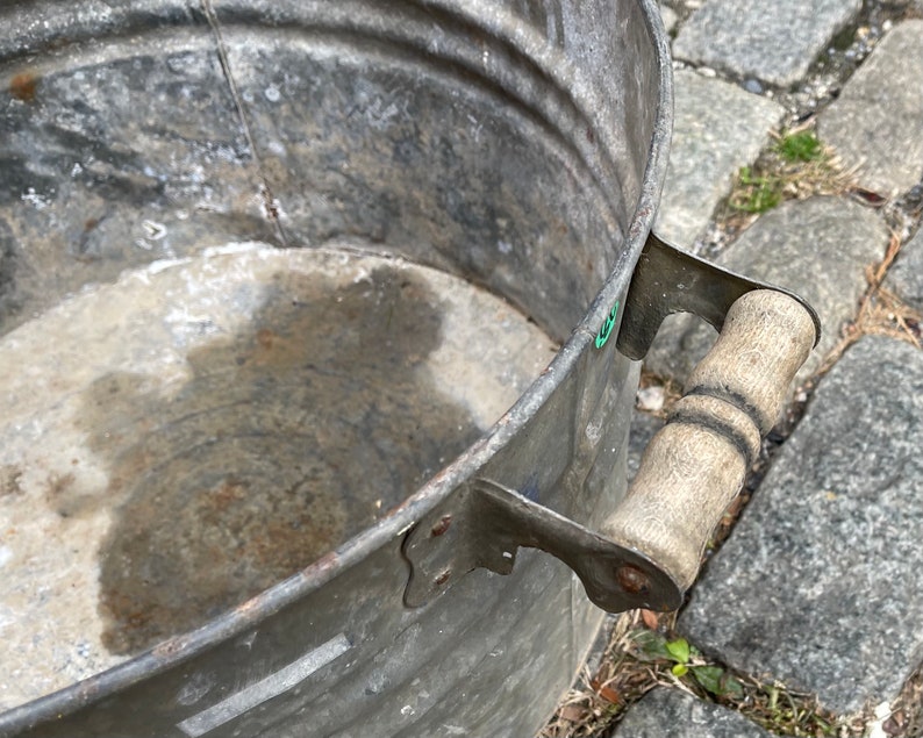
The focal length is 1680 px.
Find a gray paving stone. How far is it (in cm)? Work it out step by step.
Location: (789, 263)
Edges: (648, 367), (878, 216)
Size in the image = sqrt((878 - 648)**2 + (367 - 216)**2) = 275 px
Actual size ~ 12.3 cm
Distance = focal length * actual size / size in the image = 1680 * 12.3 / 275 = 75.1 cm
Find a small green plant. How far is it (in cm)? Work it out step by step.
Location: (689, 664)
Edges: (637, 633), (743, 694)
Size in the image = sqrt((743 - 637)**2 + (694 - 633)**2) = 122 px
Actual size ~ 4.7 cm
Distance = focal length * actual size / size in the image = 1680 * 4.7 / 122 = 64.7 cm
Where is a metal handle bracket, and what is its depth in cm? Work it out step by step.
Location: (529, 525)
Edges: (413, 530), (680, 590)
Size in the image = sqrt((680 - 413)**2 + (590 - 530)**2) = 274 px
Actual size ~ 7.7 cm
Distance = focal length * actual size / size in the image = 1680 * 7.7 / 274 = 47.2 cm
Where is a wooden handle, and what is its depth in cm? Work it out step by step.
Location: (714, 436)
Edges: (635, 585), (788, 296)
Size in the image = sqrt((788 - 635)**2 + (585 - 296)**2) = 327 px
Actual size ~ 9.6 cm
Distance = focal length * actual size / size in the image = 1680 * 9.6 / 327 = 49.3 cm
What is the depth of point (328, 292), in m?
0.763
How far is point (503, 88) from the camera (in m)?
0.678
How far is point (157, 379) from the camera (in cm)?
74.2
